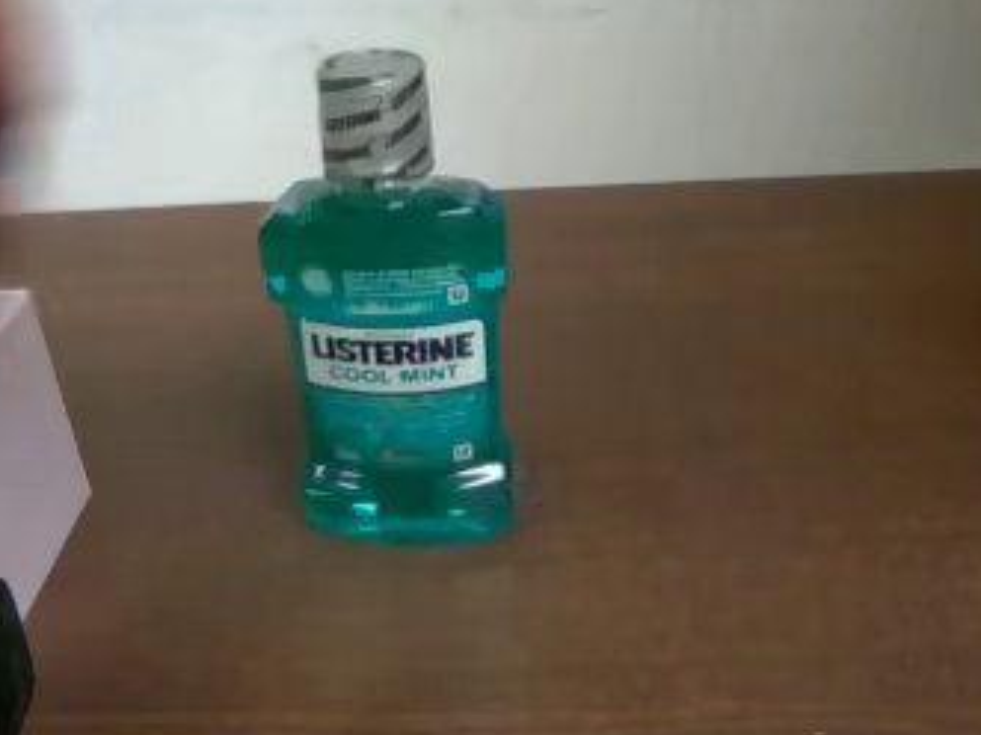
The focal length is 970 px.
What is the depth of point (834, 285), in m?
0.512
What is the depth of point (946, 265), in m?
0.528
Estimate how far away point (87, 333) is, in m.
0.491
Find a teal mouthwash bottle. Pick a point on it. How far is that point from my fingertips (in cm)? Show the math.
Where the fingertips would meet: at (484, 631), depth ≈ 9.5 cm
Teal mouthwash bottle: at (386, 235), depth ≈ 29.8 cm
Ahead = object depth − fingertip depth = 29.8 − 9.5 = 20.3 cm
Right of the fingertips ≈ -3.1 cm
Down from the fingertips ≈ -4.8 cm
Total distance = √(ahead² + right² + down²) = √(20.3² + (-3.1)² + (-4.8)²) = 21.1 cm
